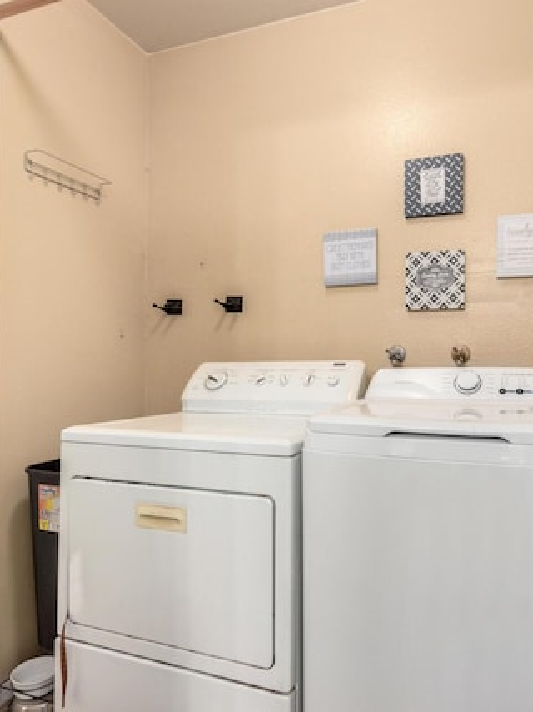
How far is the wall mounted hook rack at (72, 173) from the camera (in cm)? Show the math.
Edge pixels: (23, 156), (103, 192)
Physical size ≈ 34.4 cm
Size in pixels = sqrt((103 - 23)^2 + (192 - 156)^2) = 88 px
Focal length ≈ 470 px
Distance from the camera = focal length * physical size / size in pixels = 470 * 34.4 / 88 = 183.7 cm
